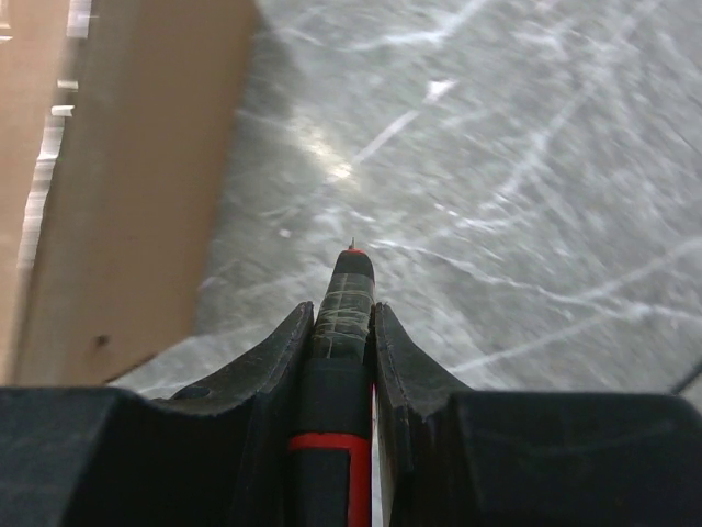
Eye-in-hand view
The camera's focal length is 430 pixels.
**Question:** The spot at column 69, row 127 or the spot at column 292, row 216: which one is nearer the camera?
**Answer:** spot at column 69, row 127

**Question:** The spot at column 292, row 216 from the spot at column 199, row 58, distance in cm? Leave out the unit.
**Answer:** 12.7

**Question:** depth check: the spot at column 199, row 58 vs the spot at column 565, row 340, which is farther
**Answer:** spot at column 565, row 340

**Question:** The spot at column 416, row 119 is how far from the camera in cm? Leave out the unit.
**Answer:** 33.1

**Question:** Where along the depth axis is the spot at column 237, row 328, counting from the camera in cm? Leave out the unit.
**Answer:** 33.8

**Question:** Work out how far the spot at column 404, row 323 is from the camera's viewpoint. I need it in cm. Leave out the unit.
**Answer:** 33.7

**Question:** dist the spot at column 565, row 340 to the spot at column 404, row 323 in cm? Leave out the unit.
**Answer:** 12.8

